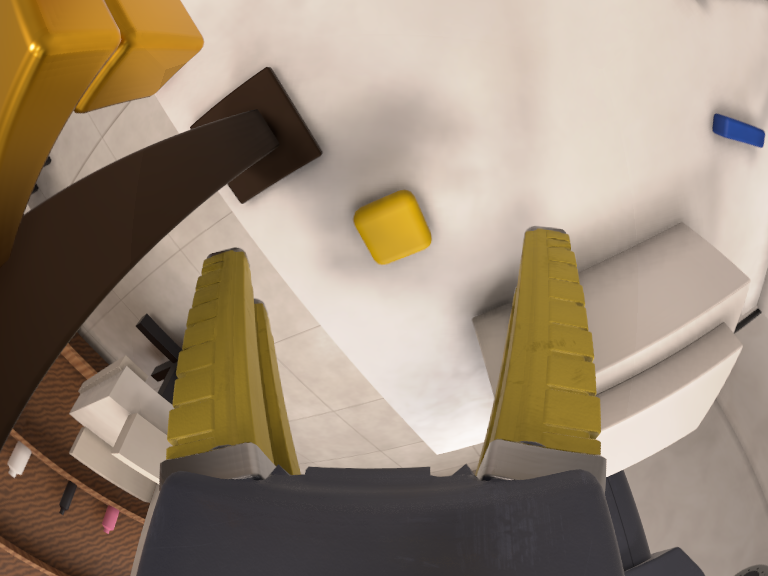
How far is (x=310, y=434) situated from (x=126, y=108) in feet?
6.713

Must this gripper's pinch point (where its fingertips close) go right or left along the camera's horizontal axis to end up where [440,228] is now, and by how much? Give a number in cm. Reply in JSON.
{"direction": "right", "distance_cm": 4.1}

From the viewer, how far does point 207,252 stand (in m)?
1.147

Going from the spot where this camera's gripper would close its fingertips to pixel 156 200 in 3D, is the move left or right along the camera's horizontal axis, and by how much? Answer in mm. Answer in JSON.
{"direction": "left", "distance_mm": 71}

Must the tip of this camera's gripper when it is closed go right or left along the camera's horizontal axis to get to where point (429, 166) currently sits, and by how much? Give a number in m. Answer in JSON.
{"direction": "right", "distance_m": 0.030}

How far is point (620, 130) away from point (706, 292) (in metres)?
0.141

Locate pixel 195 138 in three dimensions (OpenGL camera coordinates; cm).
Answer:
(-7.7, 6.1, -10.7)

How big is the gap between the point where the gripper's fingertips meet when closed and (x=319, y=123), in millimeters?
114

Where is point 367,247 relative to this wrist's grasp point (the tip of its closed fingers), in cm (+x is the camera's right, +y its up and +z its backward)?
(-1.2, 2.2, -7.4)

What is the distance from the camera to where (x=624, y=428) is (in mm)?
176

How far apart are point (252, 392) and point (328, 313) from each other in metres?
0.203

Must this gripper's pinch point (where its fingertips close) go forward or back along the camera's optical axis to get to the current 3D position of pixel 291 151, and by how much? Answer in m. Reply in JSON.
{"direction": "forward", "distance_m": 0.042}

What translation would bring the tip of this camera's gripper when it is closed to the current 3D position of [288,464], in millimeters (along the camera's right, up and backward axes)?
(-29, -60, 61)

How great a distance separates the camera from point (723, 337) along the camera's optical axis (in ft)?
0.492

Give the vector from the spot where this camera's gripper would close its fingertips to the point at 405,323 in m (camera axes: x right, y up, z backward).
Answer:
(0.019, -0.038, -0.138)

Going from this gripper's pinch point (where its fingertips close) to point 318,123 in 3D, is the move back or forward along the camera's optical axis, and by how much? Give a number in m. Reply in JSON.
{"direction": "forward", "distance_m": 0.039}

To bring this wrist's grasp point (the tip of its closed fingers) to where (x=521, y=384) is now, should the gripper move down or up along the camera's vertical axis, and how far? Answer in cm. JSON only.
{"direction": "down", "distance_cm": 2.8}

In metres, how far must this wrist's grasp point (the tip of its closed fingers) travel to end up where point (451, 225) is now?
0.103

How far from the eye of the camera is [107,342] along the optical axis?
4.918ft

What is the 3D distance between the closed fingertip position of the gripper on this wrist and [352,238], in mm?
97
